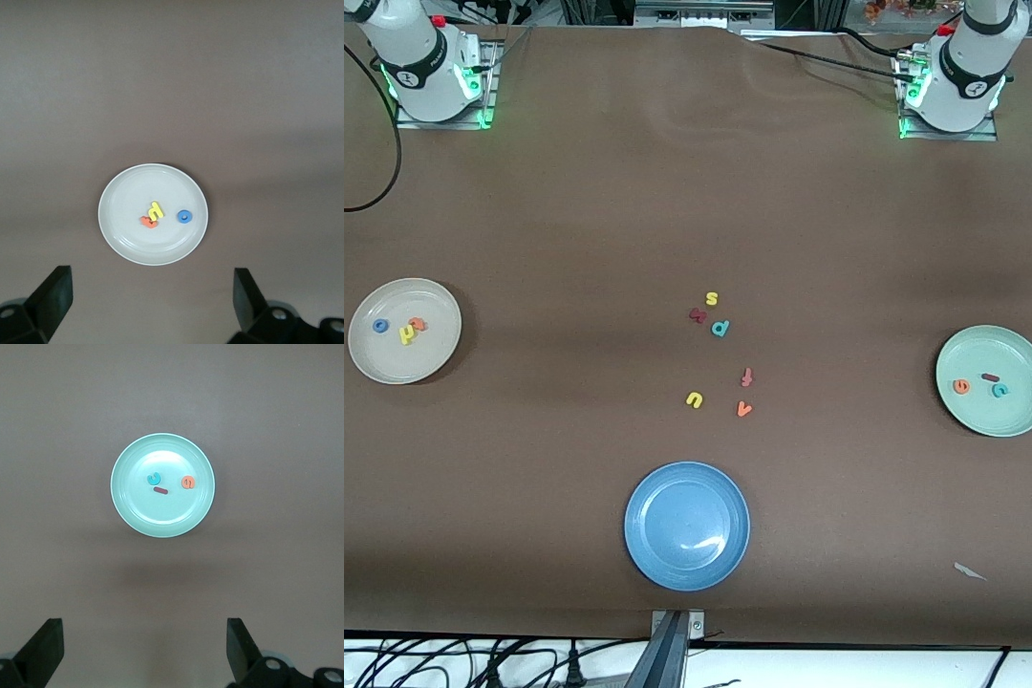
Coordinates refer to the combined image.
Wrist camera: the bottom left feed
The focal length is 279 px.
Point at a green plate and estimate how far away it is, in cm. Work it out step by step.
Pixel: (139, 503)
Opposite edges: (110, 485), (215, 485)
Apparent size = 215 − 110 = 105 px
Actual size ≈ 19.9 cm
Distance from the camera = focal length × actual size / apparent size = 279 × 19.9 / 105 = 52.9 cm
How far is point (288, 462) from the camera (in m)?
0.538
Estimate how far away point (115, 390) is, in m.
0.524
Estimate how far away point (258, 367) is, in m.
0.509
